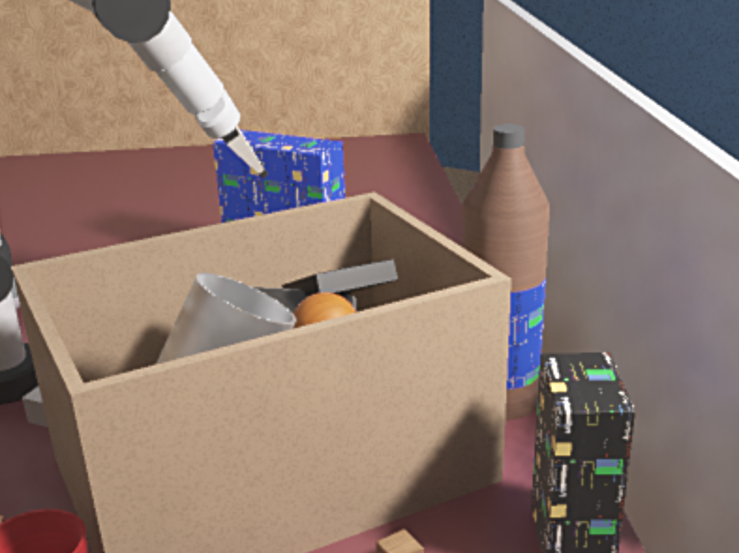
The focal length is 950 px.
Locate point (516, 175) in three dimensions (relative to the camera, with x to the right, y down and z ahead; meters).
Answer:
(0.144, -0.098, 0.929)

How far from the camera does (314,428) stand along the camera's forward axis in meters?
0.795

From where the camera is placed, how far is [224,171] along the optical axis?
1310 millimetres

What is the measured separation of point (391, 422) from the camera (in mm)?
833

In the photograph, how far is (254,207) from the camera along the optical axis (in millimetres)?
1311

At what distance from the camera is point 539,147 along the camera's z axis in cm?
157.8

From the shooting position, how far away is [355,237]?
1.043 m

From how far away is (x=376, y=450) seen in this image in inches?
32.93

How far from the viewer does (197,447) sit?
74.8cm

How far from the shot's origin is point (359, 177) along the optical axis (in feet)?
5.798
